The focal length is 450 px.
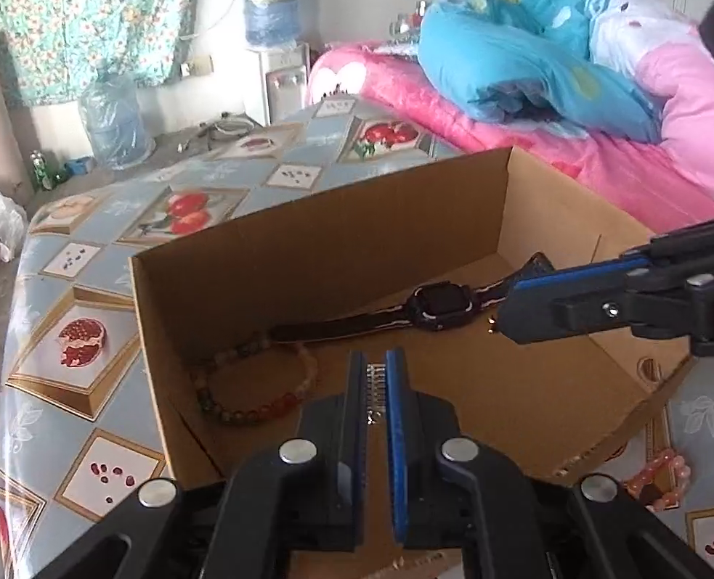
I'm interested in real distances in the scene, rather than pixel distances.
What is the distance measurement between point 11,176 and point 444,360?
1.974 meters

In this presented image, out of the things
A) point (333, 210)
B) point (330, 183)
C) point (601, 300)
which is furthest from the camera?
point (330, 183)

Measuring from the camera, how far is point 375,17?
200.2 centimetres

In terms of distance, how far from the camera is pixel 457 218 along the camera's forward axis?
1.180 feet

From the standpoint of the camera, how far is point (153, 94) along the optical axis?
1770mm

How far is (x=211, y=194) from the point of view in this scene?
529mm

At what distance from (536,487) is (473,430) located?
0.718 ft

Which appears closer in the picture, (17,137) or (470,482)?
(470,482)

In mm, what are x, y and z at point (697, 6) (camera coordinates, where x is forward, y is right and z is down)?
(1592, 1941, -1570)

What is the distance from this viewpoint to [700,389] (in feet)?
0.884

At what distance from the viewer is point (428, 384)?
310 millimetres

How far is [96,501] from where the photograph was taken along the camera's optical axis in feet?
0.783

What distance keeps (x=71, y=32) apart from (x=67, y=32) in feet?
0.069

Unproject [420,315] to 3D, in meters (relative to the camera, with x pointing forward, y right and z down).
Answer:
(0.343, 0.049, 0.020)

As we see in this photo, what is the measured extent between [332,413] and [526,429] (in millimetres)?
228

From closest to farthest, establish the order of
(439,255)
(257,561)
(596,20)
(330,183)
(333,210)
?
1. (257,561)
2. (333,210)
3. (439,255)
4. (330,183)
5. (596,20)

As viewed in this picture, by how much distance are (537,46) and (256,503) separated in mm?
610

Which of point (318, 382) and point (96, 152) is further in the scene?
point (96, 152)

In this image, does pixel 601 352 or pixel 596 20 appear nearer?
pixel 601 352

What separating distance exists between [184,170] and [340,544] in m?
0.610

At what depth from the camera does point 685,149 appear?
18.35 inches

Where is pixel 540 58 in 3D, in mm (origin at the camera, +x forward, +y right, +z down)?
(488, 238, -297)

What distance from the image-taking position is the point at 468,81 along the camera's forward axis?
52.1cm
